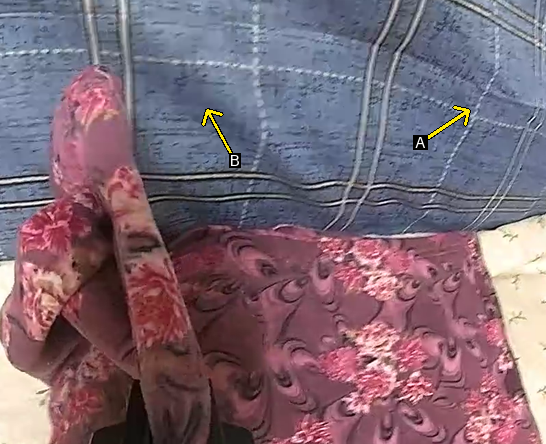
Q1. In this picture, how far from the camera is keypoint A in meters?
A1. 0.282

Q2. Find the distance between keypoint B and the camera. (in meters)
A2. 0.215

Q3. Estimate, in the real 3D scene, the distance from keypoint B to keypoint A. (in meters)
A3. 0.194

